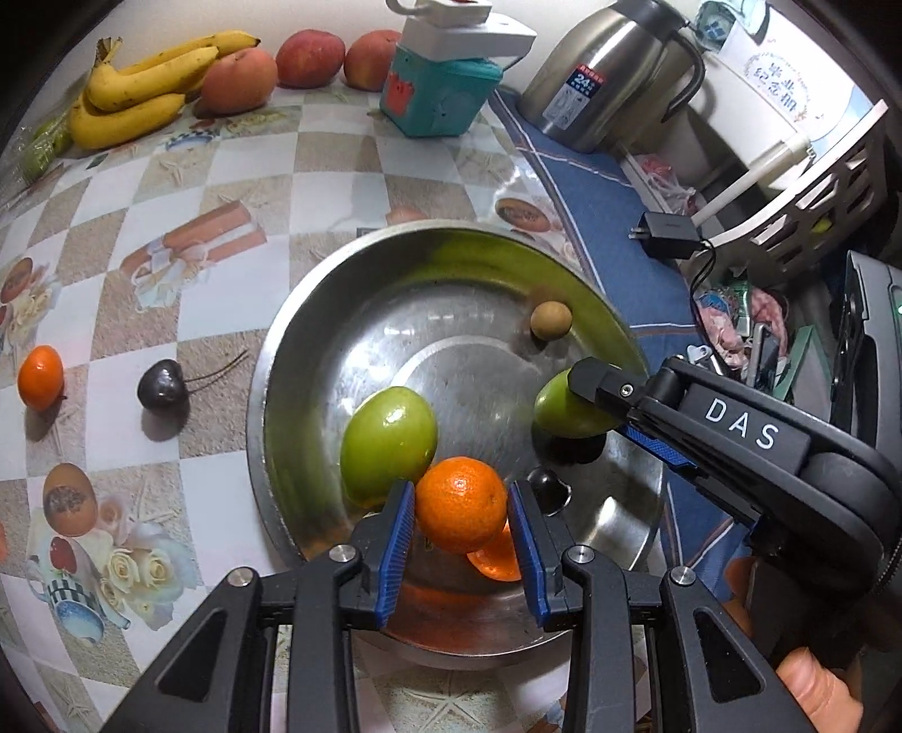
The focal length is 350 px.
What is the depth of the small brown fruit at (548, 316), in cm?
22.4
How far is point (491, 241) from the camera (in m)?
0.19
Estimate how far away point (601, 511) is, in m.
0.20
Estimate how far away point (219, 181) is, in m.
0.17
